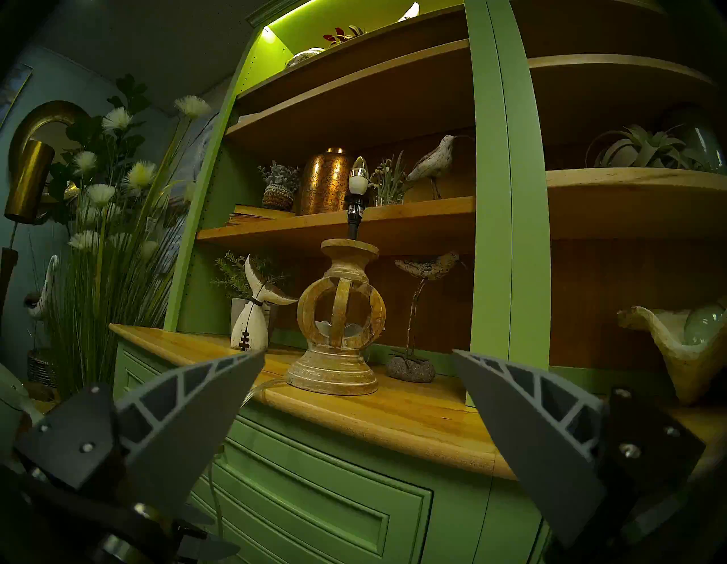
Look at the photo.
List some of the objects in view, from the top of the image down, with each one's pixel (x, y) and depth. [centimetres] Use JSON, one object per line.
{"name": "bird figurine", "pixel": [437, 163], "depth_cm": 61.4}
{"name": "green air plant", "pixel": [388, 180], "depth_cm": 63.3}
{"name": "potted succulent plant", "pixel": [282, 182], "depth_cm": 84.7}
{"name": "copper metal vase", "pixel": [324, 187], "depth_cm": 71.6}
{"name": "green air plant", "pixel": [232, 267], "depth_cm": 79.0}
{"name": "white whale tail figurine", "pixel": [250, 333], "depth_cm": 64.5}
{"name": "wooden lamp base", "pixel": [333, 363], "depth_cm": 38.2}
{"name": "bird figurine", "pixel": [407, 367], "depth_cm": 51.8}
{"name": "green wooden cabinet", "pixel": [288, 488], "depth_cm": 32.3}

